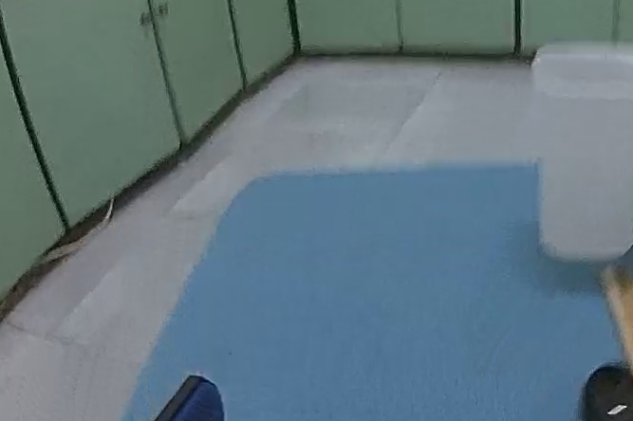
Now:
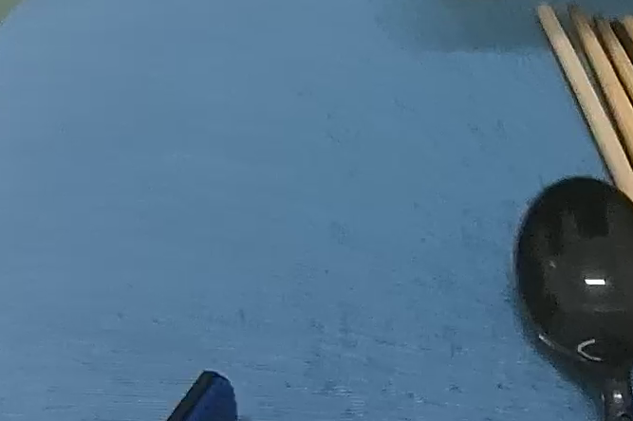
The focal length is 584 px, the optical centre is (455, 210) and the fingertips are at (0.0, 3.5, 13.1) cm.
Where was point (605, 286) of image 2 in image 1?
[621, 409]
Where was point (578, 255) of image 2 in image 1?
[610, 395]
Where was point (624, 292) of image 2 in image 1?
[627, 415]
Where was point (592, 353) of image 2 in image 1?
out of view
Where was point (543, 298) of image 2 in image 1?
[590, 417]
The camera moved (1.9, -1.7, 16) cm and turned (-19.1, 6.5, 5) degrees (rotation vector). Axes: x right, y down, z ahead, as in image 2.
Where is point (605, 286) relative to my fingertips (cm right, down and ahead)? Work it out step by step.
Match in image 1: (621, 409)
Lens distortion: too large to triangulate
Depth ~ 12.9 cm
Right of the camera = (x - centre x) * depth / focal length = (605 - 455) * 12.9 / 584 = 3.3 cm
Down from the camera = (y - centre y) * depth / focal length = (286 - 210) * 12.9 / 584 = 1.7 cm
Offset = (right, down, depth) - fingertips = (3.3, 1.7, 12.9) - (0.0, 3.5, 13.1) = (3.3, -1.8, -0.2) cm
Between the fingers? maybe
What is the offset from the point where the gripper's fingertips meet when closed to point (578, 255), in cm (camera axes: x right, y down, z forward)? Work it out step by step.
Match in image 1: (610, 395)
Lens distortion: too large to triangulate
Depth ~ 13.3 cm
Right of the camera = (x - centre x) * depth / focal length = (578 - 455) * 13.3 / 584 = 2.8 cm
Down from the camera = (y - centre y) * depth / focal length = (255 - 210) * 13.3 / 584 = 1.0 cm
Offset = (right, down, depth) - fingertips = (2.8, 1.0, 13.3) - (0.0, 3.5, 13.1) = (2.8, -2.5, 0.2) cm
Between the fingers? no
